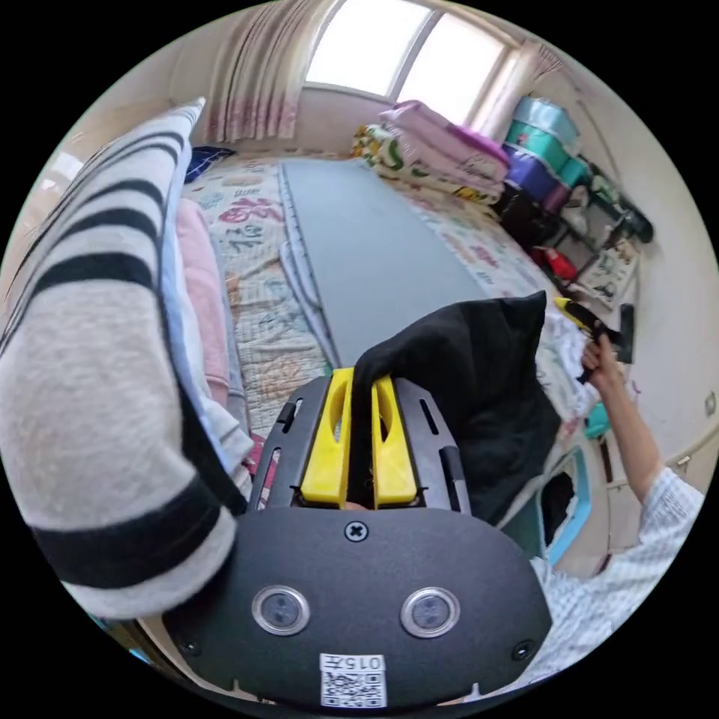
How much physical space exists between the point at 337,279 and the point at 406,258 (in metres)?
0.24

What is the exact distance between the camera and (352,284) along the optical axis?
1.374 feet

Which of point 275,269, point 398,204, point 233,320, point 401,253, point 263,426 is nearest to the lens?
point 263,426

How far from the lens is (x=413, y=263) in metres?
0.52

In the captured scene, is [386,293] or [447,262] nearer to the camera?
[386,293]

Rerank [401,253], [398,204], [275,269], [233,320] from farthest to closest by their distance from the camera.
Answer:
[398,204], [401,253], [275,269], [233,320]

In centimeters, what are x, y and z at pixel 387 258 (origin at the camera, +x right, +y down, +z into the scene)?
(6.5, -28.0, 50.1)

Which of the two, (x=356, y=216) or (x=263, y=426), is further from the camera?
(x=356, y=216)

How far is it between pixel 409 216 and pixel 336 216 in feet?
1.10

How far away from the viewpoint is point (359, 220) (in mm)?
579

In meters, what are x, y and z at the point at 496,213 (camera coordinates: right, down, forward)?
(1.194, -1.371, 1.341)

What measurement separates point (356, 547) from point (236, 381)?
257mm

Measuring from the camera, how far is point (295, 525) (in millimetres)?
47

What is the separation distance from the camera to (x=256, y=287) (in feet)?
1.28

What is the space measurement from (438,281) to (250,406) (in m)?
0.52

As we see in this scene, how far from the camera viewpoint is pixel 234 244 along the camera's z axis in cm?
43.1

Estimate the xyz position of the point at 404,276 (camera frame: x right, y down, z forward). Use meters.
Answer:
(0.103, -0.219, 0.478)

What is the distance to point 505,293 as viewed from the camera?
658 mm

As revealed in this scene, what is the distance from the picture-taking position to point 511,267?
2.707 feet

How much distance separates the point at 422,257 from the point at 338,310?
36.1 centimetres

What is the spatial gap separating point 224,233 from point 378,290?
0.46m

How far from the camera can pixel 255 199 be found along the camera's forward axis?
55.2cm
